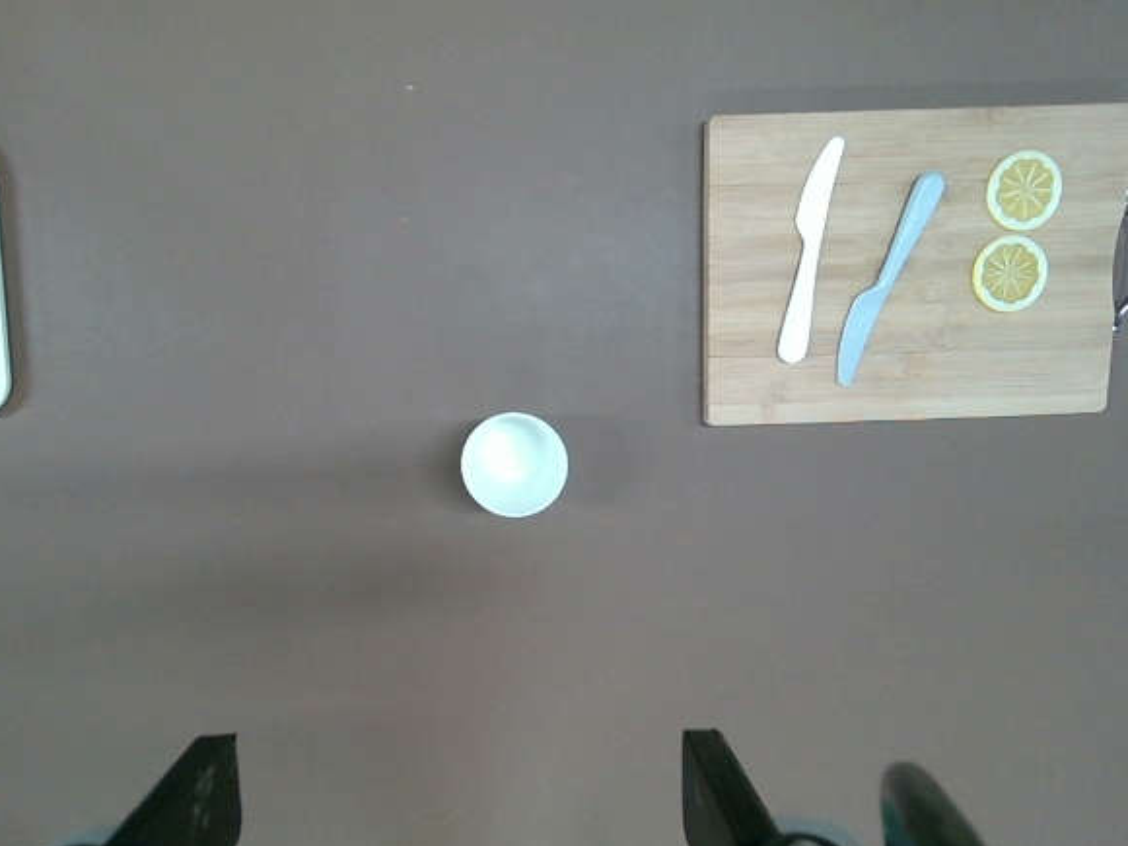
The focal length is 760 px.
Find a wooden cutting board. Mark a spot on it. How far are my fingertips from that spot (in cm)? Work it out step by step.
Where the fingertips would meet: at (460, 743), depth ≈ 16.4 cm
Wooden cutting board: at (944, 358), depth ≈ 60.6 cm
Ahead = object depth − fingertip depth = 60.6 − 16.4 = 44.2 cm
Right of the fingertips ≈ 36.3 cm
Down from the fingertips ≈ -15.0 cm
Straight-line distance = √(ahead² + right² + down²) = √(44.2² + 36.3² + (-15.0)²) = 59.1 cm
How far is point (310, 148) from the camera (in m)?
0.585
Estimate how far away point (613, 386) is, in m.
0.619
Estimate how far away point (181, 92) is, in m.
0.577
